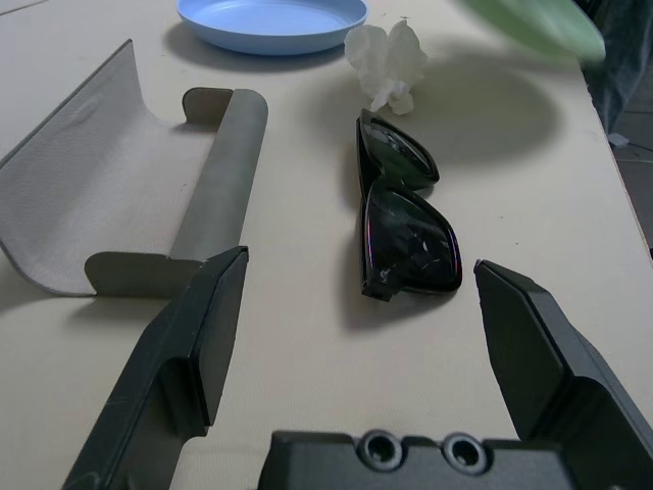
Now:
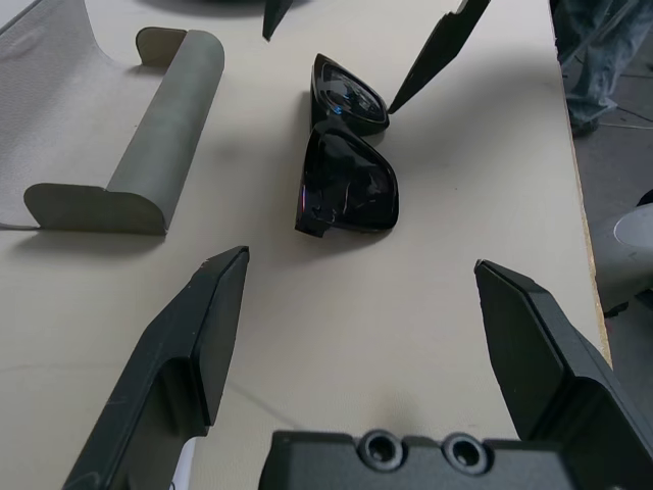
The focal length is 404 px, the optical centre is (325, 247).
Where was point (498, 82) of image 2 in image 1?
[539, 130]
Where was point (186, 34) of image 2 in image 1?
[232, 93]
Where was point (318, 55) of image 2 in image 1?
[363, 110]
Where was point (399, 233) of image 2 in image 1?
[464, 294]
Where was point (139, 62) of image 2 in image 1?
[184, 120]
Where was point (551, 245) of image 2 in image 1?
[628, 304]
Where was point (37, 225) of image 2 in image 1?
[93, 292]
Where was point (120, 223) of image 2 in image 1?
[179, 289]
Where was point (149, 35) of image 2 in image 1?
[196, 95]
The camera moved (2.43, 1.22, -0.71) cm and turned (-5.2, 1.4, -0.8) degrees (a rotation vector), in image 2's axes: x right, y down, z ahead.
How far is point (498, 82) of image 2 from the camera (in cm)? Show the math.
In image 1: (539, 130)
Lens distortion: small
With the camera's turn undone = (539, 130) rotated by (5.2, -1.4, 0.8) degrees = (535, 94)
Shift in x = 535 − 498 = 37 px
Pixels from centre = 535 − 325 = 210 px
Depth = (focal length × move right − pixels from centre × move ahead) / shift = (404 × 2.43 − 210 × (-0.71)) / 37 = (981.72 − (-149.1)) / 37 = 1130.82 / 37 = 30.6 cm
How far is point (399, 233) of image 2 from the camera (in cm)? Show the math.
In image 1: (464, 294)
Lens distortion: small
With the camera's turn undone = (464, 294) rotated by (5.2, -1.4, 0.8) degrees = (452, 259)
Shift in x = 452 − 399 = 53 px
Pixels from centre = 452 − 325 = 127 px
Depth = (focal length × move right − pixels from centre × move ahead) / shift = (404 × 2.43 − 127 × (-0.71)) / 53 = (981.72 − (-90.17)) / 53 = 1071.89 / 53 = 20.2 cm
